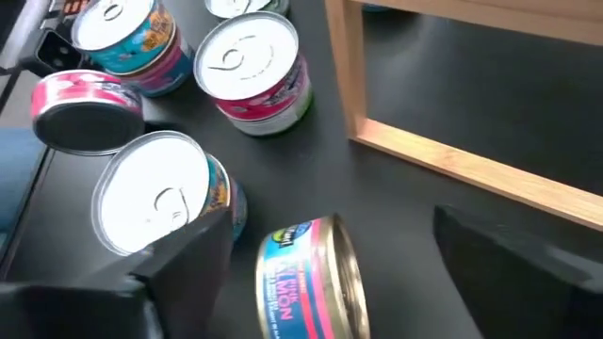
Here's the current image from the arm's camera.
> If I tell a helper to swap the pink-labelled can at pixel (87, 107) with the white lid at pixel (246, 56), in which direction would they carry the pink-labelled can at pixel (87, 107) across the image, right or left?
right
> If you scatter-plot the objects' pixel coordinates on matplotlib's default y-up axes without inverting them, which of the white lid or the pink-labelled can at pixel (87, 107) is plotted higher?
the pink-labelled can
> Answer false or true: the white lid is to the right of the salmon can at pixel (122, 28).
true
> Suppose the image is a map with north at the top. Is the white lid north of the pink-labelled can at pixel (87, 107)?
yes
